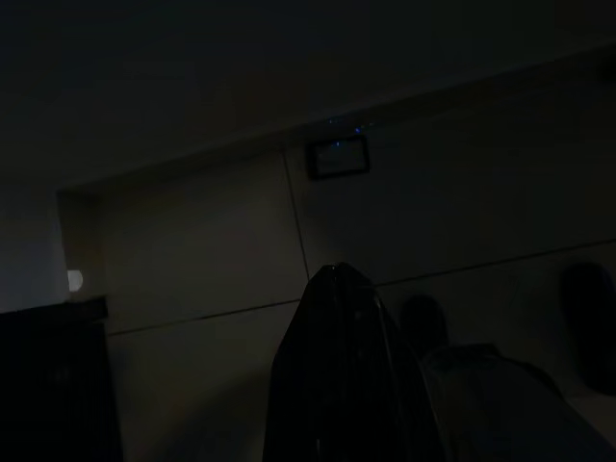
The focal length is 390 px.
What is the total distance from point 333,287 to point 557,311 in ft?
2.143

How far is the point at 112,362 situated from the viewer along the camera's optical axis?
747 mm

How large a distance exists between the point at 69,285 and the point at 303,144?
48.0 centimetres

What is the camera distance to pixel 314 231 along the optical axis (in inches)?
26.59

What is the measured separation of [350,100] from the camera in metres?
0.556

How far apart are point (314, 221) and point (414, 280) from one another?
19.5cm

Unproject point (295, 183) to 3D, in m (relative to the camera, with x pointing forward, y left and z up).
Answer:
(0.685, 0.023, 0.084)

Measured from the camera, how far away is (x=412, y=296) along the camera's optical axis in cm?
63.9

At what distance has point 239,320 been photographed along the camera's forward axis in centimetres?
70.4

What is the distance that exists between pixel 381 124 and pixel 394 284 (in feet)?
0.887

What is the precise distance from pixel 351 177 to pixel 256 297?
0.272 meters

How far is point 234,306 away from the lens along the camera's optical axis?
2.312 feet

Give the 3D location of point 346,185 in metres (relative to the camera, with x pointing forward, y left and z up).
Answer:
(0.668, -0.067, 0.079)

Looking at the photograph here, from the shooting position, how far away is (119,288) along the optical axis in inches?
29.72

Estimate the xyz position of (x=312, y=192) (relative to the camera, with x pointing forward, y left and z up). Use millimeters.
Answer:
(678, -8, 68)

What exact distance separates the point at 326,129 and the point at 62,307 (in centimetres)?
53.8

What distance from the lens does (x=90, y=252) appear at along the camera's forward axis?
28.95 inches

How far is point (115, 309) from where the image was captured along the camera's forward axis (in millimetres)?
753
